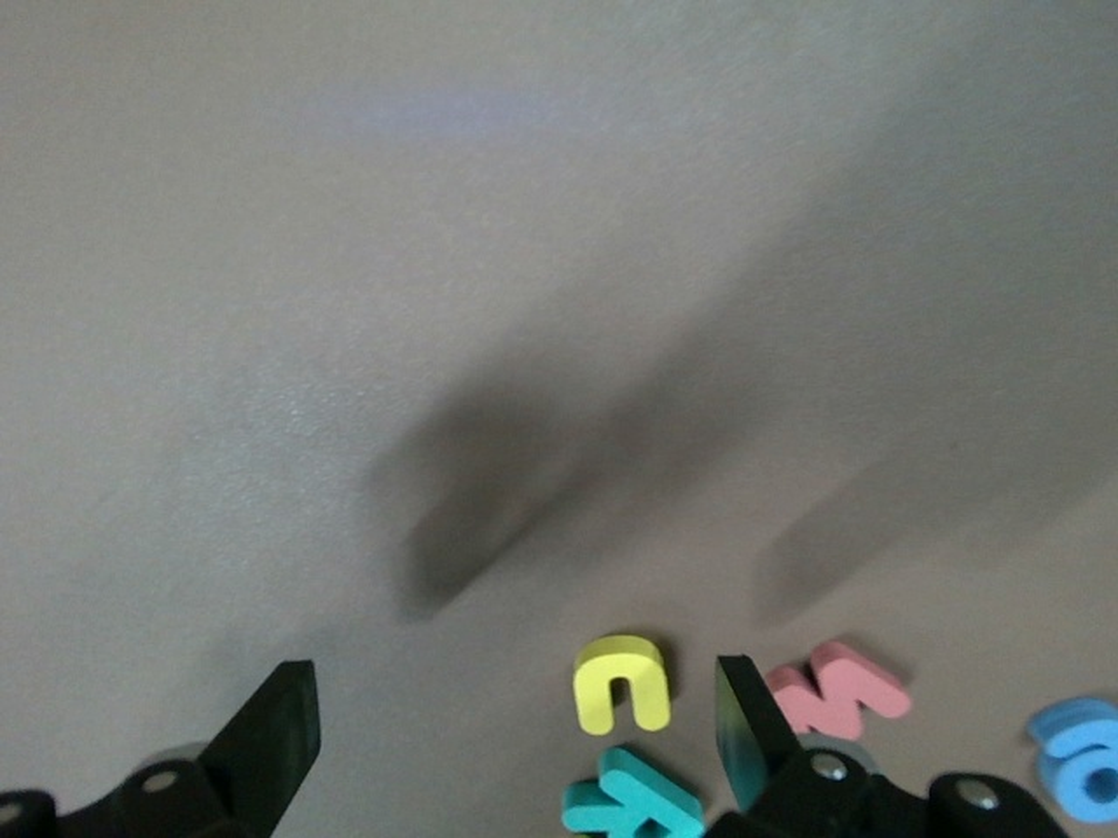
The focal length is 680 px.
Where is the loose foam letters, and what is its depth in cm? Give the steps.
Location: (624, 657)
Edges: (573, 688), (668, 680)
Span in the image = √((668 - 573)² + (688 - 680)²) = 95 px
Real span ≈ 2.5 cm
Distance from the camera = focal length · real span / span in the image = 680 · 2.5 / 95 = 17.9 cm
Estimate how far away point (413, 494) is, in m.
0.167
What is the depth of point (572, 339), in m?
0.155
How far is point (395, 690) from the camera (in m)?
0.183
